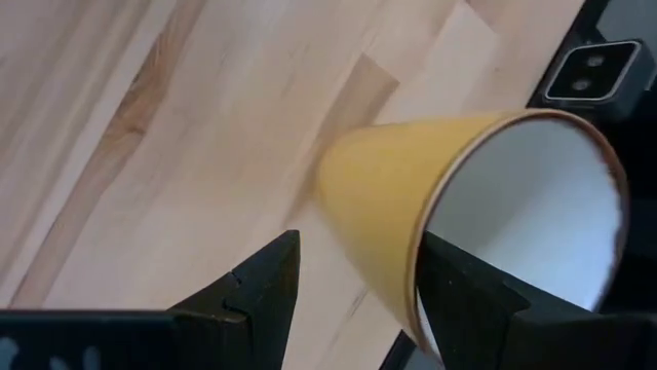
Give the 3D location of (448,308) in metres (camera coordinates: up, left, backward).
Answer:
(-0.030, -0.029, -0.083)

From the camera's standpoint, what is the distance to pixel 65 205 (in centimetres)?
16.0

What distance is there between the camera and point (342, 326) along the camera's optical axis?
23.2cm

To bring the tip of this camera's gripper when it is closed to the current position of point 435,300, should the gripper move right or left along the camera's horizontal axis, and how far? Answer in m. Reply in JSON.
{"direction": "right", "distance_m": 0.018}

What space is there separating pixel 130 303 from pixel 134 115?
10.1 centimetres

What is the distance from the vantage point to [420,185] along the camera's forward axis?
9.7 cm

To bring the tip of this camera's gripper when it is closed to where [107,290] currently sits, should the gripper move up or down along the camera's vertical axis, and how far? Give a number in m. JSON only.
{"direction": "down", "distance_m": 0.035}

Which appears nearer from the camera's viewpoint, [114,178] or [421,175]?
[421,175]

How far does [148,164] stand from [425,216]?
14.4 centimetres

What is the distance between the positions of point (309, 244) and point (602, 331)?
175 millimetres

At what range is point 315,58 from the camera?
0.188 m

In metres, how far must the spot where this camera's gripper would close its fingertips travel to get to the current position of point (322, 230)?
0.104

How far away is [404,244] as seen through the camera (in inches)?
3.79

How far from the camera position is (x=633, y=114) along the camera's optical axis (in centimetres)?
22.9

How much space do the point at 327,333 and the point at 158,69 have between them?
0.191 m

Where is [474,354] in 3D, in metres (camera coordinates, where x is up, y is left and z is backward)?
(-0.036, -0.031, -0.072)

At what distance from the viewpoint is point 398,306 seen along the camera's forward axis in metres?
0.103

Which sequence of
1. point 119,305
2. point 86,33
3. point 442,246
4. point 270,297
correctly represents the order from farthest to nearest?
point 119,305, point 86,33, point 442,246, point 270,297

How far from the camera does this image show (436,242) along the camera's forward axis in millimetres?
95

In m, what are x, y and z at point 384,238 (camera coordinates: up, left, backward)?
(-0.017, -0.017, -0.108)

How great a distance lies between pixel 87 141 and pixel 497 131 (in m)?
0.176

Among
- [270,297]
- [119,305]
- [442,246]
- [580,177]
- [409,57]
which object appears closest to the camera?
[270,297]

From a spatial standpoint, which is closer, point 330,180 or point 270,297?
point 270,297

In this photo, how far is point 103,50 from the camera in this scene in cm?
15.3

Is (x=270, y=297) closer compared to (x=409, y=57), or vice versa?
(x=270, y=297)

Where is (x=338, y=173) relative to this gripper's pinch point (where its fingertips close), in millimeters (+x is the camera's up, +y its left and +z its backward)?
(26, 6, -53)

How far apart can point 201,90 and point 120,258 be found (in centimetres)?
9.7
